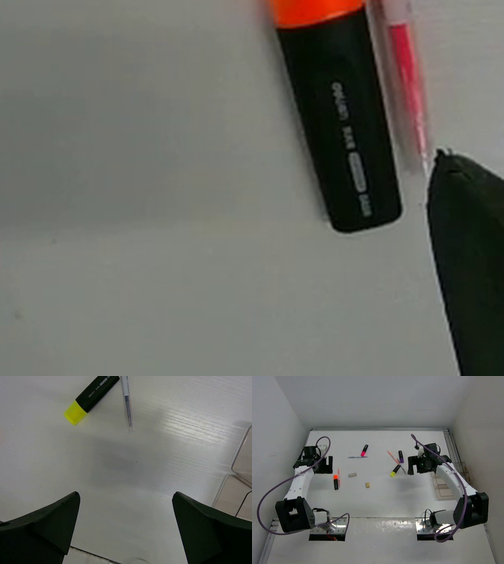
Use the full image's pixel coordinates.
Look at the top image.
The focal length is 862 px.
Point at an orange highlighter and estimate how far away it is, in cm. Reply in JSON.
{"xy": [325, 64], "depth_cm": 25.5}
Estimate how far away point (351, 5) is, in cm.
25.2
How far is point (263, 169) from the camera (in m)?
0.281
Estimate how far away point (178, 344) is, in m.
0.299
